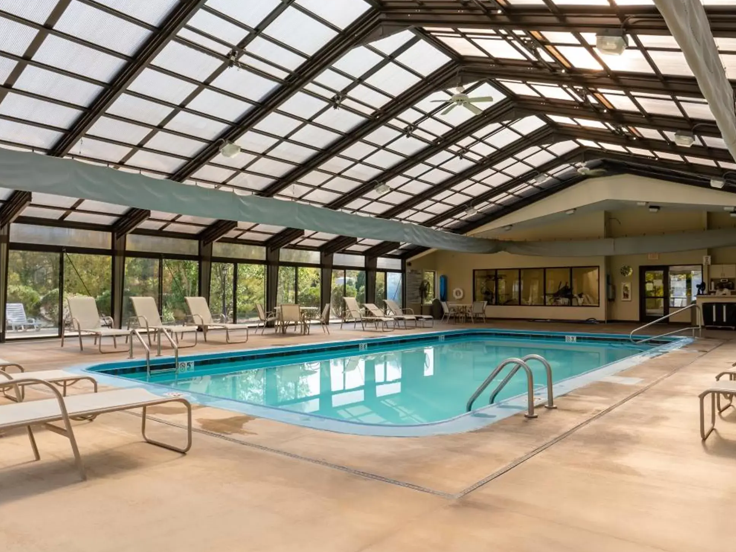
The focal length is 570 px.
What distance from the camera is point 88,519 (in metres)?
2.73

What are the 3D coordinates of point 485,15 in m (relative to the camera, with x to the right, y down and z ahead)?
(1.46, -3.24, 6.90)

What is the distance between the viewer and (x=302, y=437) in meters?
4.25

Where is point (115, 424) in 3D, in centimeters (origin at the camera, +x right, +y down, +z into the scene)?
(-198, 117, 470)

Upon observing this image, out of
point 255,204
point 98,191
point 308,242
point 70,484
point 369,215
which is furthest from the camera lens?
point 308,242

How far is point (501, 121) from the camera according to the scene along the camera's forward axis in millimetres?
12034

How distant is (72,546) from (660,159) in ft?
42.7

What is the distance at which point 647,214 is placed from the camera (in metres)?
18.3

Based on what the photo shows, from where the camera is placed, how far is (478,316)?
67.6 feet

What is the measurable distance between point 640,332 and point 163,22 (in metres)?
14.1

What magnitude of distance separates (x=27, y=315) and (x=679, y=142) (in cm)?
1303

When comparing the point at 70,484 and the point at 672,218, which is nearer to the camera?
the point at 70,484

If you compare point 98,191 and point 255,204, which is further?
point 255,204

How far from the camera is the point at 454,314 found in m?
20.5

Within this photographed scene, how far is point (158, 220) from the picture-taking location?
1385 centimetres

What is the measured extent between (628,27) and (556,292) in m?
15.4

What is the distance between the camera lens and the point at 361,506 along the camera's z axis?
9.24 ft

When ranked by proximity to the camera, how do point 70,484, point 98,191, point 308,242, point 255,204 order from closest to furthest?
point 70,484
point 98,191
point 255,204
point 308,242

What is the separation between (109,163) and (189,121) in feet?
6.65

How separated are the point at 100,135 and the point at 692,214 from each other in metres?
16.5

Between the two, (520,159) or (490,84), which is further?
(520,159)

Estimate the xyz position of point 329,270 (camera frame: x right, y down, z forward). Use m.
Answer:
(-1.20, -0.21, 18.51)

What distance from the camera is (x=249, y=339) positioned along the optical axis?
1279 centimetres
